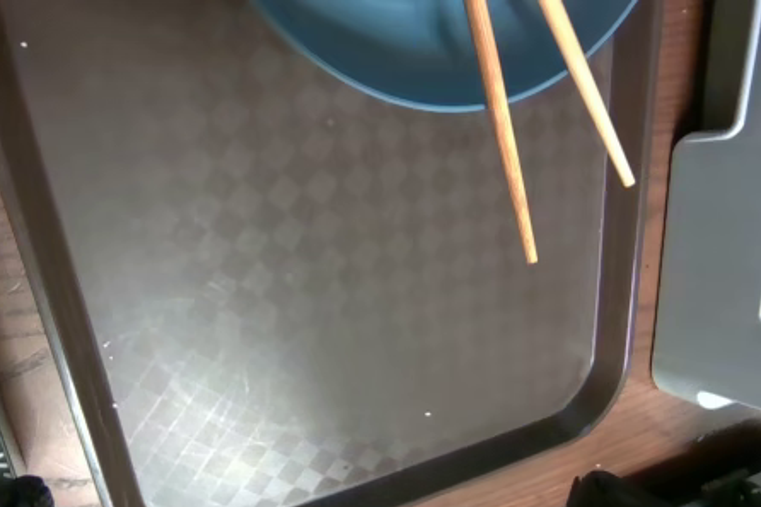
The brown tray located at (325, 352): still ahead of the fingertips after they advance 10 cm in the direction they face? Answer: Yes
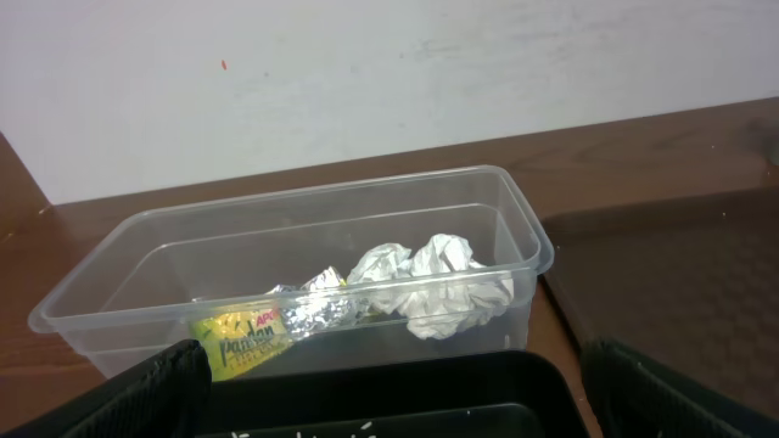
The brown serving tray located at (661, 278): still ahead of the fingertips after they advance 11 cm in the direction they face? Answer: Yes
